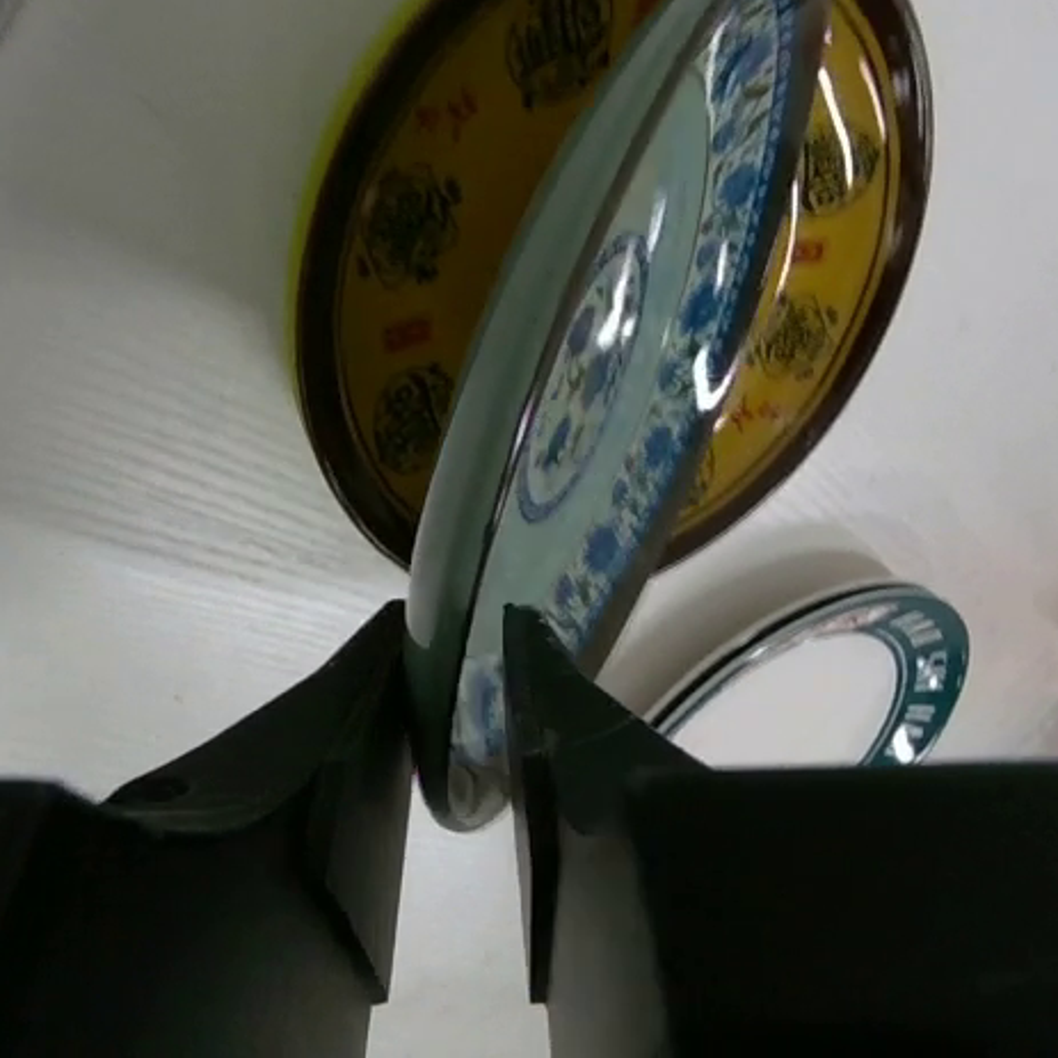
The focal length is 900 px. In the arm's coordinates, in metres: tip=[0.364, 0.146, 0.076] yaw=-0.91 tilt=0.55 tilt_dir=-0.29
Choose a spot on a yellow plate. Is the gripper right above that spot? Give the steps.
Yellow plate: pixel (455, 126)
Where the gripper would land: (363, 493)
Offset right in the picture ~ 0.024 m
Offset up in the picture ~ 0.068 m
Picture right, in the arm's axes = (cos(yaw), sin(yaw)) = (cos(-0.91), sin(-0.91)) = (0.614, -0.790)
Picture up, in the arm's axes = (-sin(yaw), cos(yaw)) = (0.790, 0.614)
Move = offset right * picture right + offset up * picture up = 0.024 * (0.614, -0.790) + 0.068 * (0.790, 0.614) = (0.068, 0.023) m
Target = tip + move = (0.364, 0.146) + (0.068, 0.023) = (0.432, 0.169) m
Length of the move = sqrt(0.068**2 + 0.023**2) = 0.072 m
Lined up (within 0.02 m)? 0.072 >= 0.02, so no
